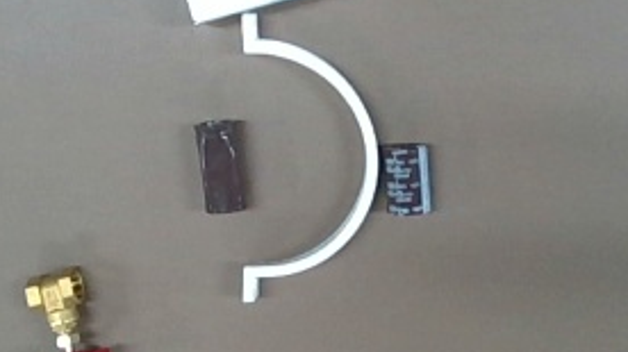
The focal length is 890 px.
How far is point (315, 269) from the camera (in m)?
0.631
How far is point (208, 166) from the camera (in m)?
0.595
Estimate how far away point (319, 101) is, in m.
0.612
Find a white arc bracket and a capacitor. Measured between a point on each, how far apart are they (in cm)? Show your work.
White arc bracket: at (369, 160), depth ≈ 59.5 cm
Capacitor: at (408, 180), depth ≈ 59.9 cm
Offset in the image plane ≈ 3.0 cm
Depth offset = 59.9 − 59.5 = 0.4 cm
Straight-line distance = √(offset in the image plane² + depth offset²) = √(3.0² + 0.4²) = 3.0 cm
